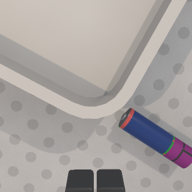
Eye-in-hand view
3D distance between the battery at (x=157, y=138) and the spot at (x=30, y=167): 8.5 centimeters
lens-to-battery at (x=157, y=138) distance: 20.2 centimeters
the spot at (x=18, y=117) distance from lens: 21.4 centimeters
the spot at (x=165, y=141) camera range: 20.3 centimeters
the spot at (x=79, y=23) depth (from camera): 20.1 centimeters
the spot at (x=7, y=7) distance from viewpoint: 19.9 centimeters
